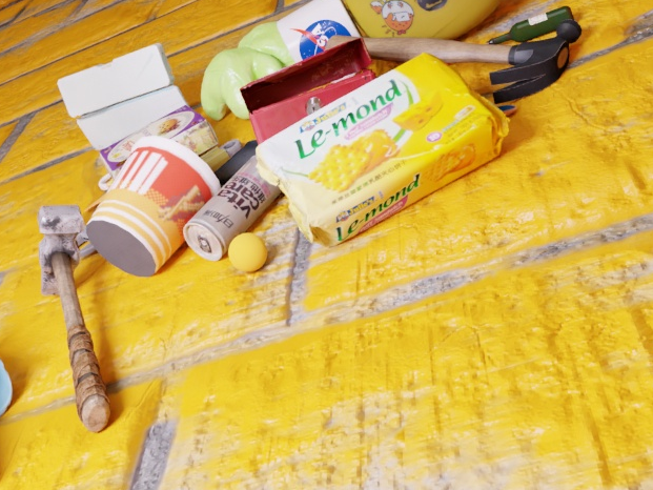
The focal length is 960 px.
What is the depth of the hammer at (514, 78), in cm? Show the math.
Edges: (366, 49), (581, 30)
True size parallel to the image plane ≈ 25.7 cm
Size in the image = √((581 − 366)² + (49 − 30)²) = 216 px
Distance from the camera = focal length × true size / size in the image = 960 × 25.7 / 216 = 114.2 cm
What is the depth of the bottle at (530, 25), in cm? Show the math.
Edges: (489, 44), (572, 13)
True size parallel to the image plane ≈ 10.8 cm
Size in the image = √((572 − 489)² + (44 − 13)²) = 89 px
Distance from the camera = focal length × true size / size in the image = 960 × 10.8 / 89 = 116.5 cm
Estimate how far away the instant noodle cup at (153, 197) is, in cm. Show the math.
Edges: (190, 149), (113, 264)
True size parallel to the image plane ≈ 16.0 cm
Size in the image = √((190 − 113)² + (264 − 149)²) = 138 px
Distance from the camera = focal length × true size / size in the image = 960 × 16.0 / 138 = 111.3 cm
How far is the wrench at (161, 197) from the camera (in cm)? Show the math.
Edges: (190, 150), (113, 265)
True size parallel to the image plane ≈ 18.1 cm
Size in the image = √((190 − 113)² + (265 − 150)²) = 138 px
Distance from the camera = focal length × true size / size in the image = 960 × 18.1 / 138 = 125.9 cm
